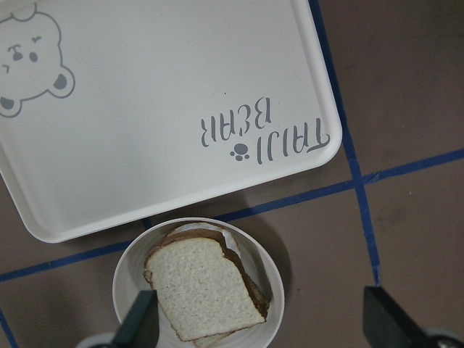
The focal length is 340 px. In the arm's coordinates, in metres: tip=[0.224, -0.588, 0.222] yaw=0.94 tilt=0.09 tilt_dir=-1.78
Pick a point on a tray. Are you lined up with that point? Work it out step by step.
Tray: pixel (143, 108)
Where the gripper would land: (261, 195)
Error right in the picture ≈ -0.127 m
Error up in the picture ≈ 0.099 m
Picture right, in the arm's axes = (cos(yaw), sin(yaw)) = (cos(0.94), sin(0.94)) = (0.590, 0.808)
Picture up, in the arm's axes = (-sin(yaw), cos(yaw)) = (-0.808, 0.590)
Move = error right × picture right + error up × picture up = -0.127 × (0.590, 0.808) + 0.099 × (-0.808, 0.590) = (-0.155, -0.044) m
Goal = tip + move = (0.224, -0.588) + (-0.155, -0.044) = (0.069, -0.632) m
Length of the move = √((-0.155)² + (-0.044)²) = 0.161 m
Lined up (within 0.02 m)? 0.161 ≥ 0.02, so no
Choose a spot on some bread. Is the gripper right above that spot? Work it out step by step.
Bread: pixel (204, 286)
Where the gripper would land: (261, 195)
Error right in the picture ≈ -0.064 m
Error up in the picture ≈ -0.097 m
Picture right, in the arm's axes = (cos(yaw), sin(yaw)) = (cos(0.94), sin(0.94)) = (0.590, 0.808)
Picture up, in the arm's axes = (-sin(yaw), cos(yaw)) = (-0.808, 0.590)
Move = error right × picture right + error up × picture up = -0.064 × (0.590, 0.808) + (-0.097) × (-0.808, 0.590) = (0.041, -0.109) m
Goal = tip + move = (0.224, -0.588) + (0.041, -0.109) = (0.265, -0.697) m
Length of the move = √(0.041² + (-0.109)²) = 0.116 m
Lined up (within 0.02 m)? 0.116 ≥ 0.02, so no
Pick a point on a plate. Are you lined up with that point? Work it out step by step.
Plate: pixel (129, 282)
Where the gripper would land: (261, 195)
Error right in the picture ≈ -0.157 m
Error up in the picture ≈ -0.104 m
Picture right, in the arm's axes = (cos(yaw), sin(yaw)) = (cos(0.94), sin(0.94)) = (0.590, 0.808)
Picture up, in the arm's axes = (-sin(yaw), cos(yaw)) = (-0.808, 0.590)
Move = error right × picture right + error up × picture up = -0.157 × (0.590, 0.808) + (-0.104) × (-0.808, 0.590) = (-0.009, -0.188) m
Goal = tip + move = (0.224, -0.588) + (-0.009, -0.188) = (0.215, -0.776) m
Length of the move = √((-0.009)² + (-0.188)²) = 0.188 m
Lined up (within 0.02 m)? 0.188 ≥ 0.02, so no
